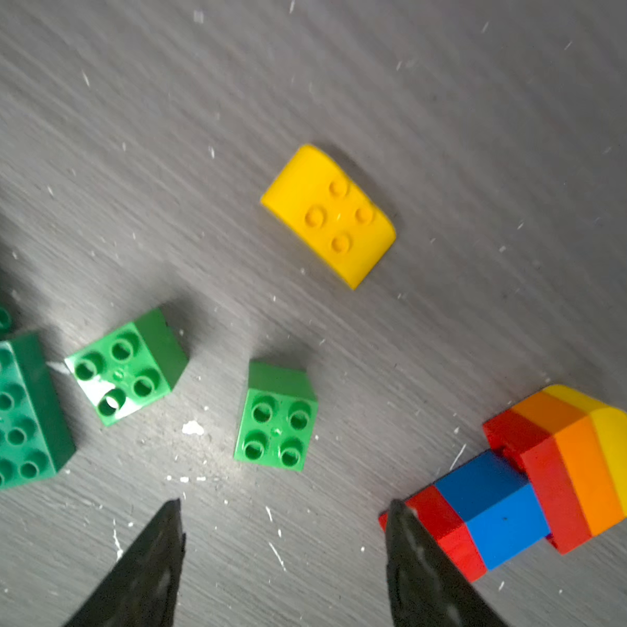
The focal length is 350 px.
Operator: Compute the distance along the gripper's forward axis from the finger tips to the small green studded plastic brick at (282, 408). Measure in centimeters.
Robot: 5.5 centimeters
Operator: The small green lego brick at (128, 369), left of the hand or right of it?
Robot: left
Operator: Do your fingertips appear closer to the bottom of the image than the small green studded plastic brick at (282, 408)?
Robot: yes
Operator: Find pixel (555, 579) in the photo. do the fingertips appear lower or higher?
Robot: higher
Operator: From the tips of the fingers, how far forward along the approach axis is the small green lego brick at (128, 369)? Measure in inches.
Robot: 2.3 inches
